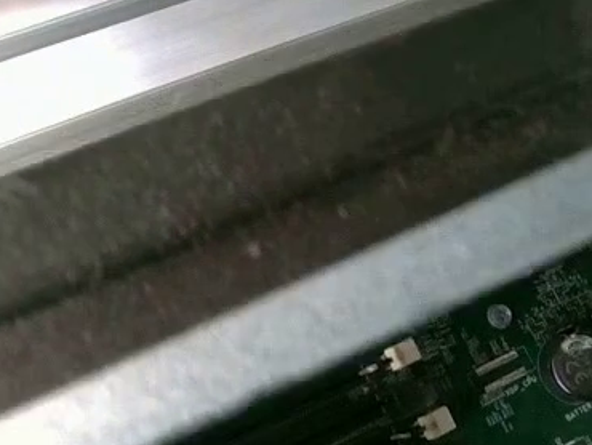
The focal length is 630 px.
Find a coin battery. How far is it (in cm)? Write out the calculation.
Pixel: (581, 360)
Edge pixels: (582, 332), (582, 402)
Size in pixels = 402 - 332 = 70 px
Physical size ~ 2.1 cm
Distance = focal length * physical size / size in pixels = 630 * 2.1 / 70 = 18.9 cm
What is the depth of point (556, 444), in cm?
19.1
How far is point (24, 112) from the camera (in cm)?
21.8
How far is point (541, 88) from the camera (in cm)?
4.3
